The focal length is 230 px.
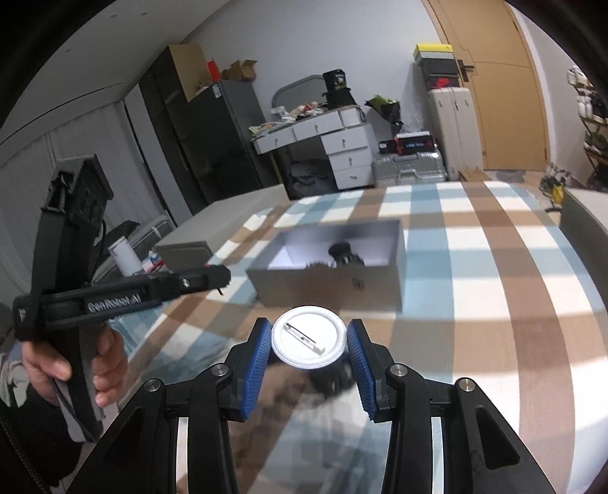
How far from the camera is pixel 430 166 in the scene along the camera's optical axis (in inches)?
47.15

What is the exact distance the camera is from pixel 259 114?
198.0cm

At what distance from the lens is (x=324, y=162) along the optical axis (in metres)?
1.982

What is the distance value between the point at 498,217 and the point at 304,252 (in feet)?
1.120

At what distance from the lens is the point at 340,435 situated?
0.146m

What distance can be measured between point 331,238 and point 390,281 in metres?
0.130

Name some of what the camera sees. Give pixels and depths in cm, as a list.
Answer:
- round white pin badge (308, 336): 12.5 cm
- grey box (334, 289): 24.5 cm

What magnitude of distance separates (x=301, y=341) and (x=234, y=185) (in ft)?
7.639

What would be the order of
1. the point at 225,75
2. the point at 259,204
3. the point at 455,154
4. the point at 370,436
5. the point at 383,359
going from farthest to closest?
the point at 225,75 → the point at 455,154 → the point at 259,204 → the point at 370,436 → the point at 383,359

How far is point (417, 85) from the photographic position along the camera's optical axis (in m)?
1.379

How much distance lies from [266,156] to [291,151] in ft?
0.940

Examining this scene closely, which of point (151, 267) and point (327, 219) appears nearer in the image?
point (327, 219)

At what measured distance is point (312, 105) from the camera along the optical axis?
161.2 cm

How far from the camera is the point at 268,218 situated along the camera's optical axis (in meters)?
0.619

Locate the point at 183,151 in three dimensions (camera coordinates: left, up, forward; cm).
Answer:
(146.5, 130.1, 218.3)

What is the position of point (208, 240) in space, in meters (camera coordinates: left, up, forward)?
(0.247, 0.056, 0.528)

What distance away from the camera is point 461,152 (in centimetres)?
120.2

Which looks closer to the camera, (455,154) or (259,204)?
(259,204)
